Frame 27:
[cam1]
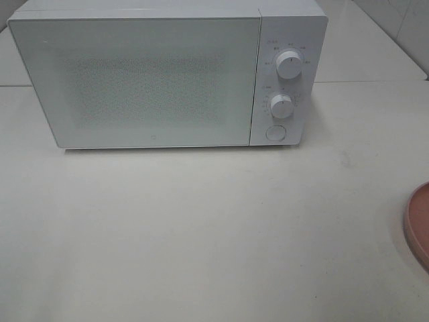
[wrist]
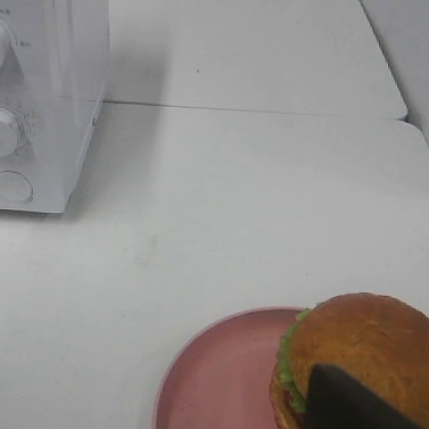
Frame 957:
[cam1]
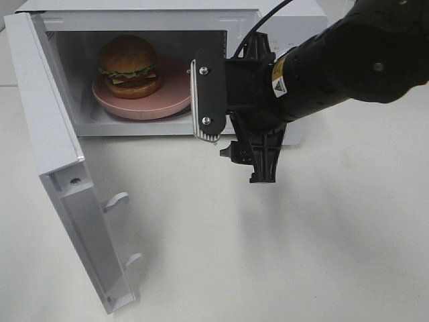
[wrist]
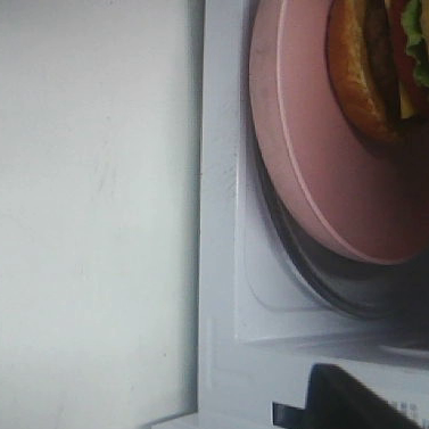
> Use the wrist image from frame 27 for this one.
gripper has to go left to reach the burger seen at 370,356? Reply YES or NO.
NO.
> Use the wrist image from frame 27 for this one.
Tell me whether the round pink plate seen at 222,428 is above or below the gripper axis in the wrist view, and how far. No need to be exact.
7 inches down.
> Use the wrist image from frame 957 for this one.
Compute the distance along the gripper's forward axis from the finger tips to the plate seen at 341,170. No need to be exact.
9 inches.
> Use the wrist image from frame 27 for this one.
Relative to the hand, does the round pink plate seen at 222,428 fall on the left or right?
Right.
